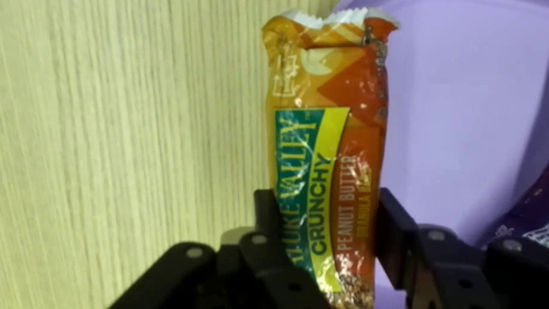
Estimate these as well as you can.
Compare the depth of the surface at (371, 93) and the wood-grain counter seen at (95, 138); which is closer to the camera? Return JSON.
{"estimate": "surface at (371, 93)"}

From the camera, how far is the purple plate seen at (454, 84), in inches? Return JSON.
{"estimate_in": 8.6}

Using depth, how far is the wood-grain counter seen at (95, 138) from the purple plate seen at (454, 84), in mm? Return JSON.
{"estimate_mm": 182}

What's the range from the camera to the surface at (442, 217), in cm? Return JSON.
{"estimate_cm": 23.8}

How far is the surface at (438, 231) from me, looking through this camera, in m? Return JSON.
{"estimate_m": 0.129}

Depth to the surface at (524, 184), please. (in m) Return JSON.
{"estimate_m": 0.232}

